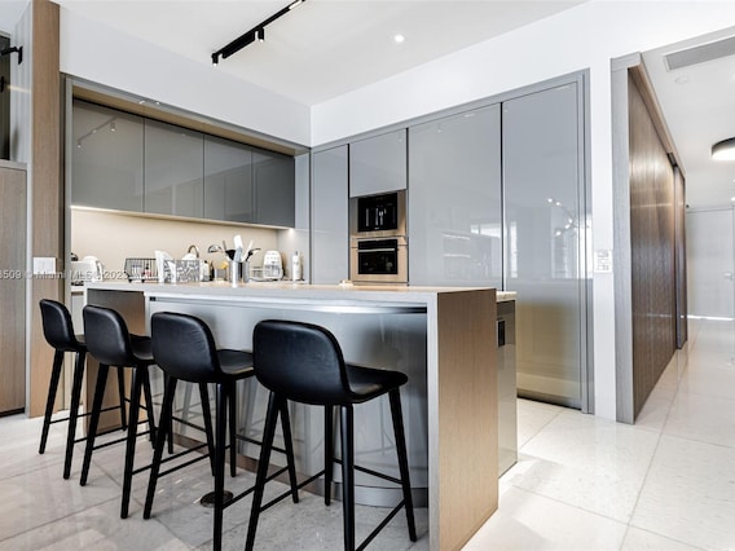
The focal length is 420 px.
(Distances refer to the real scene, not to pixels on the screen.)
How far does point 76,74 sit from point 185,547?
329 centimetres

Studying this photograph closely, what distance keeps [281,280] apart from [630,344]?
376 cm

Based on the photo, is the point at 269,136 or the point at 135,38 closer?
the point at 135,38

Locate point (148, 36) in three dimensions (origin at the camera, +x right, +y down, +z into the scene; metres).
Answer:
(-1.78, -1.95, 3.47)

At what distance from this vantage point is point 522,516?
5.55ft

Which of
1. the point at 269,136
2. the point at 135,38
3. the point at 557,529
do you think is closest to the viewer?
the point at 557,529

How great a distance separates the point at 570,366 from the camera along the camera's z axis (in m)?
3.02

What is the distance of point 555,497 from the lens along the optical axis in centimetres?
183

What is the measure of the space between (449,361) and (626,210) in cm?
208

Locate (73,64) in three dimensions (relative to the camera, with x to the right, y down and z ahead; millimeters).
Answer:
(-2150, -1547, 3125)

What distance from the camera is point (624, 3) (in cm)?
276

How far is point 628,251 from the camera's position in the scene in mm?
2724

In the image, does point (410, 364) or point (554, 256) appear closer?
point (410, 364)

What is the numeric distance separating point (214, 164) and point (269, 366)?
3569mm

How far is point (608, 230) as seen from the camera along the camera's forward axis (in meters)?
2.81

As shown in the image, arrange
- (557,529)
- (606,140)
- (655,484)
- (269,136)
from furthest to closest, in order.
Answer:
(269,136) → (606,140) → (655,484) → (557,529)

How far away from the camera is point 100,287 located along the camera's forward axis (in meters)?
2.54

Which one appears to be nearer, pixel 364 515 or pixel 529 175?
pixel 364 515

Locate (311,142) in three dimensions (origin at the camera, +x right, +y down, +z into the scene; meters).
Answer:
(-0.66, -1.56, 4.97)

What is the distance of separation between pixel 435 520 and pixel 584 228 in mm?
2332

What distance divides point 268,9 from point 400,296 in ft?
9.10

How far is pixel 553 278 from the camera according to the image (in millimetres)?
3085

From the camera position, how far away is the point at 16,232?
10.0 feet
